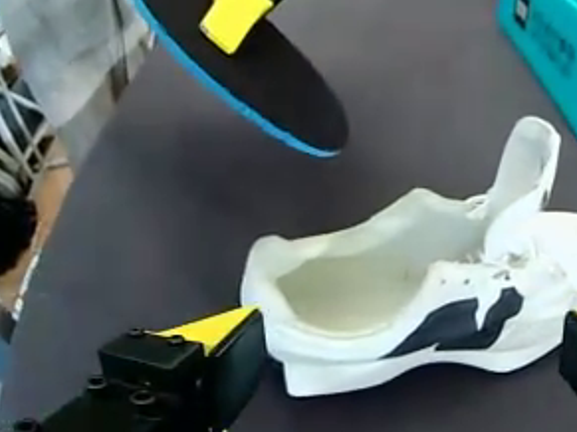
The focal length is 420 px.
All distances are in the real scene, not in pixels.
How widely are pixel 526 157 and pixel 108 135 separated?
542mm

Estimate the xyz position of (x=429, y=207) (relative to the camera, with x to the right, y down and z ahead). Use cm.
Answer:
(8.5, -0.5, 24.4)

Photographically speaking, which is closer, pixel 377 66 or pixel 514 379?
pixel 514 379

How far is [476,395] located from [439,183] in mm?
218

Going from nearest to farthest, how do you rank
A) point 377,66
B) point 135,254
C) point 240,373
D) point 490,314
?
point 240,373
point 490,314
point 135,254
point 377,66

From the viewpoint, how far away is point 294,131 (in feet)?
0.65

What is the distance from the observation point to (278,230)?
0.40 meters

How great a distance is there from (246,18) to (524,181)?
0.581 ft

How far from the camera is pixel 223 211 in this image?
0.43 meters

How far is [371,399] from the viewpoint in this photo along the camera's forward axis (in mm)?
279

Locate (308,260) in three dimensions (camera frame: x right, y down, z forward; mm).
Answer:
(12, 29, 275)

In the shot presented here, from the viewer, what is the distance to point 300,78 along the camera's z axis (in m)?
0.23

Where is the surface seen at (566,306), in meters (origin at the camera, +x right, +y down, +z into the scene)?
(0.188, 0.070, 0.241)

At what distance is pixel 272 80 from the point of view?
0.21 metres

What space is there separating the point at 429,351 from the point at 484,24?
0.61 m

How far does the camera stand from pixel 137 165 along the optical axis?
0.51 meters

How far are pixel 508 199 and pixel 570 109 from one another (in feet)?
0.97

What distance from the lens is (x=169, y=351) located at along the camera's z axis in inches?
3.31

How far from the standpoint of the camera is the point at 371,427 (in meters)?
0.27

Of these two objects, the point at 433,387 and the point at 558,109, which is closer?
the point at 433,387

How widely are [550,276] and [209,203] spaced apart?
330mm

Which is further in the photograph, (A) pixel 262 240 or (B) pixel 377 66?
(B) pixel 377 66

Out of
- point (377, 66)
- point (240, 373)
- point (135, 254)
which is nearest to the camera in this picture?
point (240, 373)
